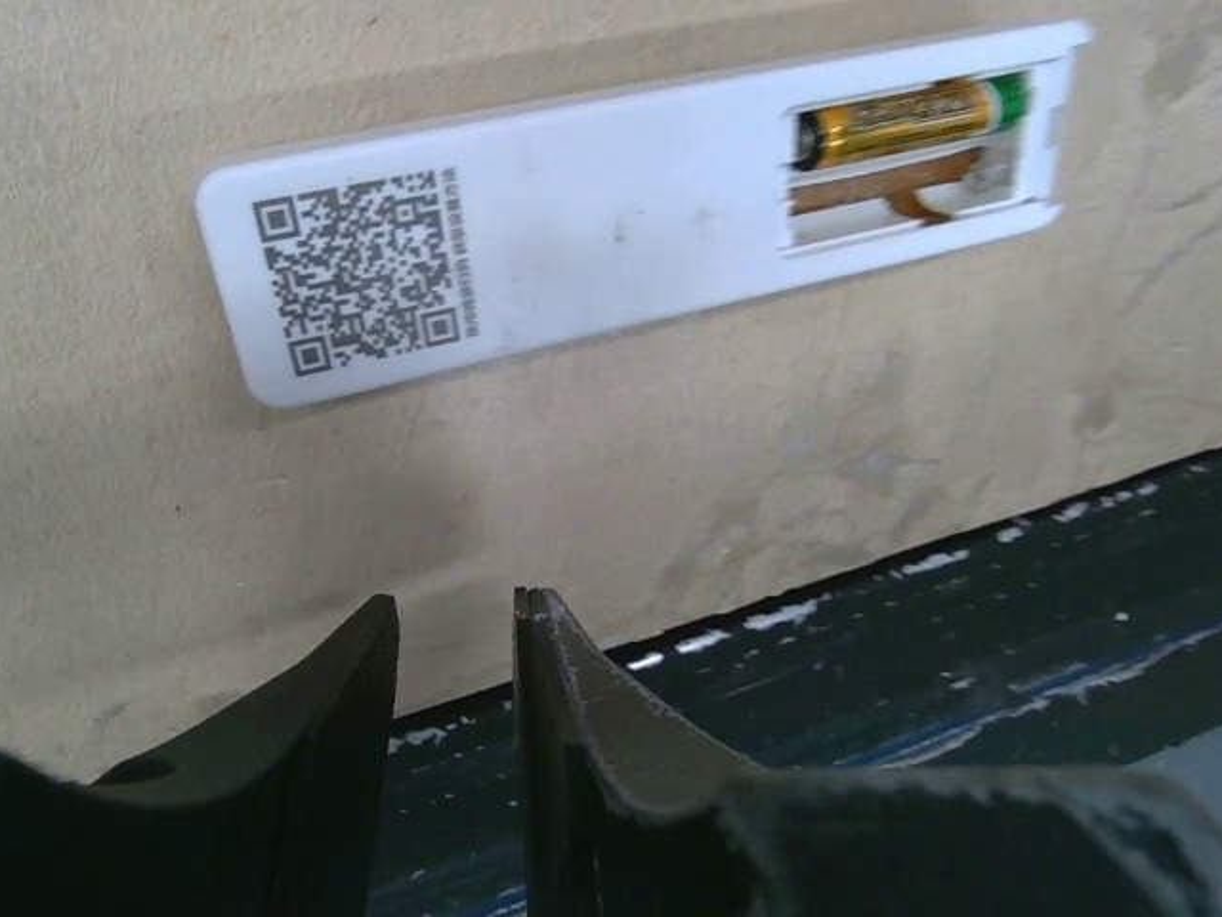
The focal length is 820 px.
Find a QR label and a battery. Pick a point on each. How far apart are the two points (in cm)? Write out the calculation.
QR label: at (363, 243), depth ~ 11.5 cm
Battery: at (869, 128), depth ~ 13.2 cm
Gap across the image ~ 8.2 cm
Depth gap = 13.2 - 11.5 = 1.7 cm
Total distance = sqrt(gap across the image**2 + depth gap**2) = sqrt(8.2**2 + 1.7**2) = 8.4 cm
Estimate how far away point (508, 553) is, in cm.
17.0
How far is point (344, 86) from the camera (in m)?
0.124
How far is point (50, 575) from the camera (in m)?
0.142
